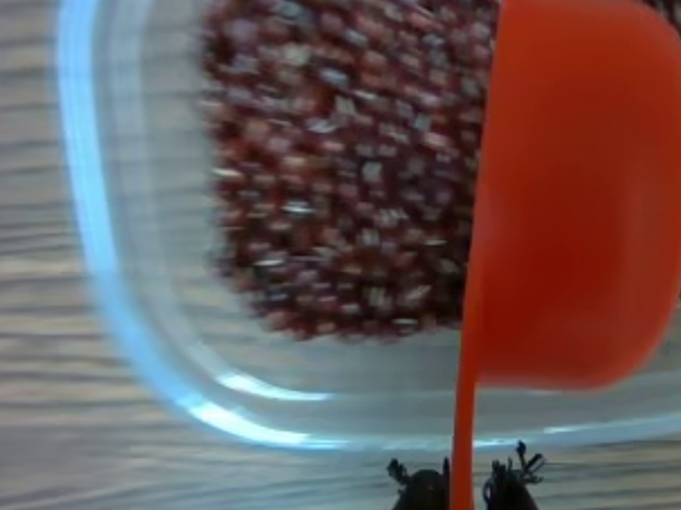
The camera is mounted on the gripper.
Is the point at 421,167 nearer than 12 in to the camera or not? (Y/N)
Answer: Y
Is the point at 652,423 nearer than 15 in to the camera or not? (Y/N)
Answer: Y
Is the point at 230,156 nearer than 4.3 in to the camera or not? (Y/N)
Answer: N
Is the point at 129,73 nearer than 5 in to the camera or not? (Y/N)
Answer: N
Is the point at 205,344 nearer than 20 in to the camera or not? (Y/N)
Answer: Y
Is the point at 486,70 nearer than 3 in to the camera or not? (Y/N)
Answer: N
